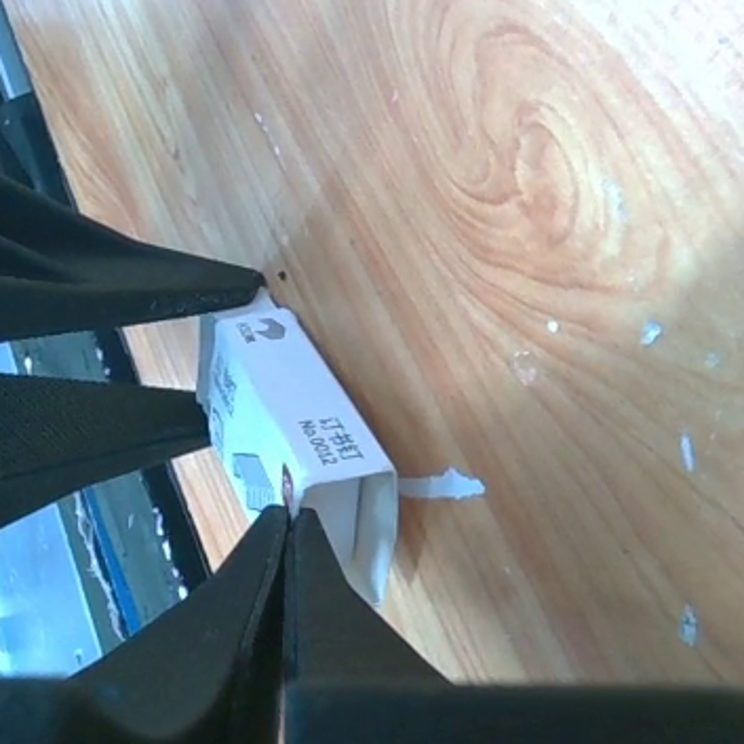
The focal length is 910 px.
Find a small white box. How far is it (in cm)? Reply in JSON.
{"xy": [294, 443], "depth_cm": 15.0}
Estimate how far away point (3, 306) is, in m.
0.158
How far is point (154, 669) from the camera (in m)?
0.081
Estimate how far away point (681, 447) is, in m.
0.103
